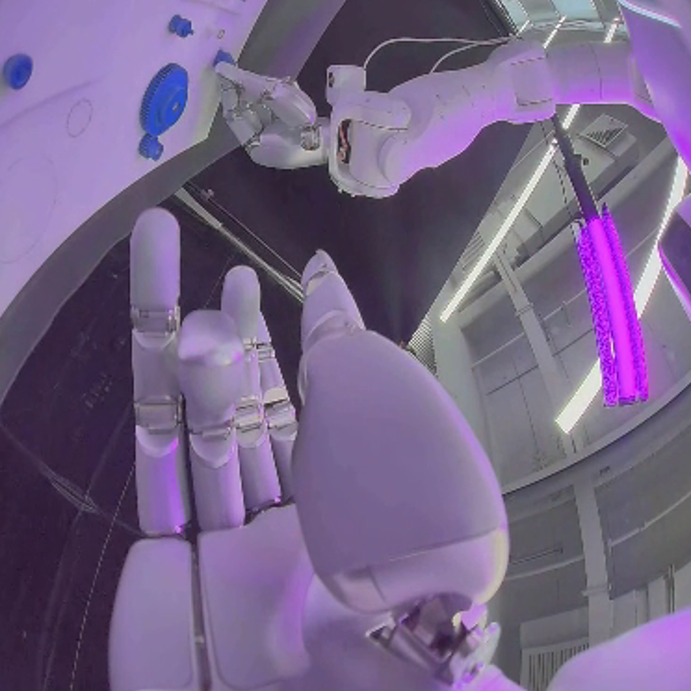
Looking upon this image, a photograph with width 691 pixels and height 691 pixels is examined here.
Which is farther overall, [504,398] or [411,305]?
[504,398]

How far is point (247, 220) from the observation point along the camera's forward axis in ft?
3.229

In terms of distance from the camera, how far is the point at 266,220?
1013 mm

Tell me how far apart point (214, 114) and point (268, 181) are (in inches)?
29.30

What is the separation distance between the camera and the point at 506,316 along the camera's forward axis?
8.525ft

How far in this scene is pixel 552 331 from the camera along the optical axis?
2264 millimetres

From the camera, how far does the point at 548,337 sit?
2.273m

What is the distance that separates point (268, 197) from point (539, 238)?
3.206 metres

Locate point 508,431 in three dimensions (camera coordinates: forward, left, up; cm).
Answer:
(222.3, -167.8, -69.6)

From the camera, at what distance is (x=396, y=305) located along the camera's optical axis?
138.6 cm

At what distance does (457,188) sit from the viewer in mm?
1164

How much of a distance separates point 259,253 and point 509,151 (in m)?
1.464

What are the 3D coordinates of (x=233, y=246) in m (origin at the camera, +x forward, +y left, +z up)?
(0.813, 0.398, 0.288)

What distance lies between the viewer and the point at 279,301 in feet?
3.032

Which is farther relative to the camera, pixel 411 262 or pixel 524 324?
pixel 524 324

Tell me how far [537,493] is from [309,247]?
1.959 m

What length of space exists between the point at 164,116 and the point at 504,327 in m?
3.148

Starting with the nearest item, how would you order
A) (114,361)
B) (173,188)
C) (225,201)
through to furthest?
(173,188) < (114,361) < (225,201)

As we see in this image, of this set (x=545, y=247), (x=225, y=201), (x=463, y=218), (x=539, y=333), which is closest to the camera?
(x=225, y=201)

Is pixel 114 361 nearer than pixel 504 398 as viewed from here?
Yes

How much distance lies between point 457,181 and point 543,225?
2330 millimetres

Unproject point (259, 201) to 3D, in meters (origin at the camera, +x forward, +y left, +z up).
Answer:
(0.973, 0.366, 0.500)

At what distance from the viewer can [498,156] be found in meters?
1.128
